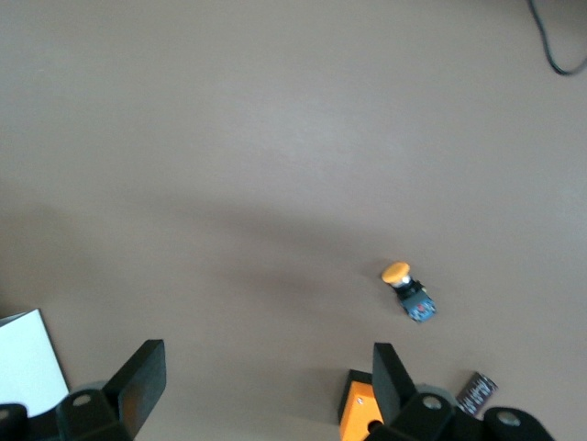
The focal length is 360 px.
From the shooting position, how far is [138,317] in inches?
20.08

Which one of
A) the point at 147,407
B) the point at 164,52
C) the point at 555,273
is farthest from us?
the point at 555,273

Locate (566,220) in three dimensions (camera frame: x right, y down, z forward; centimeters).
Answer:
(37.0, -0.3, 48.1)

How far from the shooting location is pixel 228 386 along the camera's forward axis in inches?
20.59

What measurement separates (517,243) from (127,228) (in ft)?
1.77

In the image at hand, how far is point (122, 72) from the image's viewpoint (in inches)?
18.23

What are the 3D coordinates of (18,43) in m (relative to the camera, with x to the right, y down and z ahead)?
(-0.362, -0.233, 0.460)

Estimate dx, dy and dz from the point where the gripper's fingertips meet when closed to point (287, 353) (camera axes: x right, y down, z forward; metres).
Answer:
(-0.001, 0.131, 0.351)

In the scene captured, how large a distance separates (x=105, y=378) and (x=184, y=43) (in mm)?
489

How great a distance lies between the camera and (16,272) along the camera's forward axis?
1.651ft

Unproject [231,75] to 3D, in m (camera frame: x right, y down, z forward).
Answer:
(-0.084, -0.190, 0.461)

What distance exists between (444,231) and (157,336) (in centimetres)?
43.4

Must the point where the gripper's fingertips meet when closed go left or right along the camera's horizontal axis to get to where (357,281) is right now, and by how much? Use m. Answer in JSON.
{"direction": "right", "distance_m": 0.097}

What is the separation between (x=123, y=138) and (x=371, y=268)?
383 millimetres

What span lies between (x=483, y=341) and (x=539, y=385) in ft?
0.36

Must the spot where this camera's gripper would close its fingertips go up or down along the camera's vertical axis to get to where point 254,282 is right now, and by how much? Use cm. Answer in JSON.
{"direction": "down", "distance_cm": 2.5}

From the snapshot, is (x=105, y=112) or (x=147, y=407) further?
(x=105, y=112)

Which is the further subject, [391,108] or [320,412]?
[320,412]

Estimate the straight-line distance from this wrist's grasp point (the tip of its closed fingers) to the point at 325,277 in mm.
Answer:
338

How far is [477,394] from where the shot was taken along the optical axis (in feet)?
1.62

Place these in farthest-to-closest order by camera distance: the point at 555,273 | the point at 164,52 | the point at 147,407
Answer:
the point at 555,273 → the point at 164,52 → the point at 147,407

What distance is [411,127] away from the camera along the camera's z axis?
467mm

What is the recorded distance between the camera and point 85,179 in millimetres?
484

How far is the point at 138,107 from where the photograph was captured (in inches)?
18.46

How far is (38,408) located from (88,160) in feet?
1.12

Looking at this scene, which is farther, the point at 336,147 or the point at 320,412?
the point at 320,412

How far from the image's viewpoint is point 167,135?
0.47 meters
